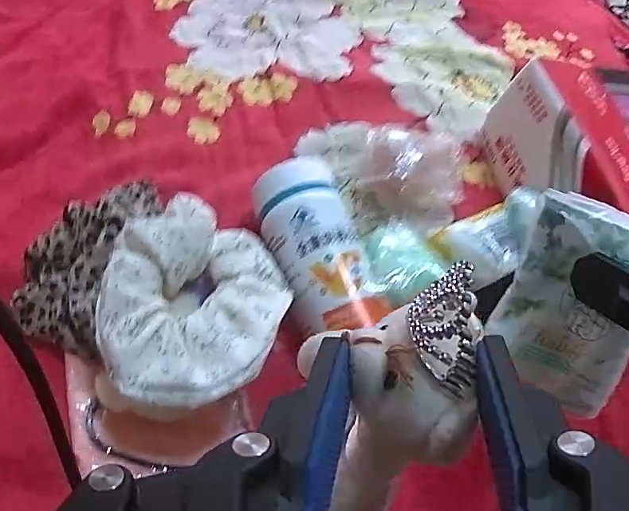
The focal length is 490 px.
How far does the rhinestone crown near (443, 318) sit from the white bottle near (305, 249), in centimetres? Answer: 13.3cm
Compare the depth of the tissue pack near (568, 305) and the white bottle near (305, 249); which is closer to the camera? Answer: The tissue pack
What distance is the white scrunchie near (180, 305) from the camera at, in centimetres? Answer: 21.3cm
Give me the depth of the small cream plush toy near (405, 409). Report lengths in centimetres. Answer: 11.2cm
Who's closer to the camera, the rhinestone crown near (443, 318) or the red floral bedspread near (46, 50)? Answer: The rhinestone crown
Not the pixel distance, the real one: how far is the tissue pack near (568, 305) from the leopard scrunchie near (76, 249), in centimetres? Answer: 23.1cm
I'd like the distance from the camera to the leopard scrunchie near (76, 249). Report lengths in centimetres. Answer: 23.6cm
